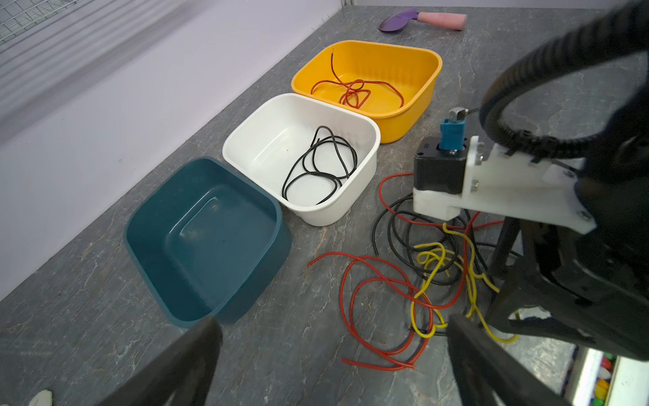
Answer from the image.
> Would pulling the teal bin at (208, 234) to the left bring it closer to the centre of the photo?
no
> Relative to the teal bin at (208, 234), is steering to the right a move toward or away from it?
away from
